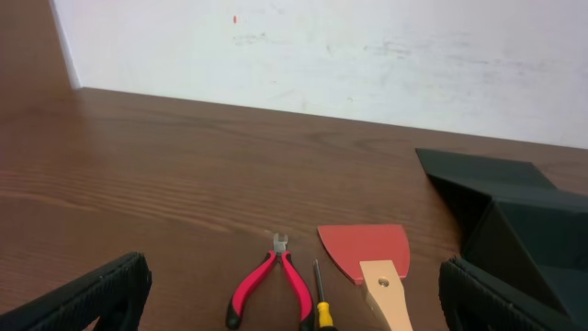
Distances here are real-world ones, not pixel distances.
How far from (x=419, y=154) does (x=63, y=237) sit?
504 mm

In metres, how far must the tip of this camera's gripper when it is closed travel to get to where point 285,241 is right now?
0.226

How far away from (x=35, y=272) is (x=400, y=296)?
334 mm

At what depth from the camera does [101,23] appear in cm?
60.9

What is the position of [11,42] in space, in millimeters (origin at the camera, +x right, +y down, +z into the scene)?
(-524, -227, 543)

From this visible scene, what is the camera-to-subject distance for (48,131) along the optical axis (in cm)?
49.6

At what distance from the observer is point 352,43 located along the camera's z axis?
1.760 ft

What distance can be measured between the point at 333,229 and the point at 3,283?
310 millimetres

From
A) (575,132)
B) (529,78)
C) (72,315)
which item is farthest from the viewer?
(575,132)

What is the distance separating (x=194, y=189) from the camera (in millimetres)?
390

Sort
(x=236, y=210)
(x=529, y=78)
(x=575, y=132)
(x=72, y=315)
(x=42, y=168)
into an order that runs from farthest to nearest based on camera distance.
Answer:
(x=575, y=132) > (x=529, y=78) > (x=42, y=168) > (x=236, y=210) > (x=72, y=315)

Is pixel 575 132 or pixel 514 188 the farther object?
pixel 575 132

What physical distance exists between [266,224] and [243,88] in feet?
1.197

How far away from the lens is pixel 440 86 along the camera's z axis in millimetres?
549

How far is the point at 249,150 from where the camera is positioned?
484mm

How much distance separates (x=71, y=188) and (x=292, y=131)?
346 mm

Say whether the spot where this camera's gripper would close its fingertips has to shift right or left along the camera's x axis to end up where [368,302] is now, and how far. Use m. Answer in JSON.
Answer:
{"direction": "right", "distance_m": 0.066}

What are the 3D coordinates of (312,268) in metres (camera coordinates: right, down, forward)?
(0.016, 0.102, 0.299)

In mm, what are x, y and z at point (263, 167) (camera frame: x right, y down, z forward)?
(-50, 2, 445)

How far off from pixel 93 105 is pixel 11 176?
0.827 feet

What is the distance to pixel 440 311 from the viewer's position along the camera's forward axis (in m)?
0.268

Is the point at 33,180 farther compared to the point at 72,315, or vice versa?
the point at 33,180

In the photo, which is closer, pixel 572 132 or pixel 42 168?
pixel 42 168

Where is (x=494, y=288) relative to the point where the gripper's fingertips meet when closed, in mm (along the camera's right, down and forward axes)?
(49, -4, -23)

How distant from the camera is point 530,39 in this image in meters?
0.491

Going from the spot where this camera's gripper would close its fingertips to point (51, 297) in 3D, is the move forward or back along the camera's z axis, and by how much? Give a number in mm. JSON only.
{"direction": "back", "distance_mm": 32}

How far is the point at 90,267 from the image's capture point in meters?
0.282
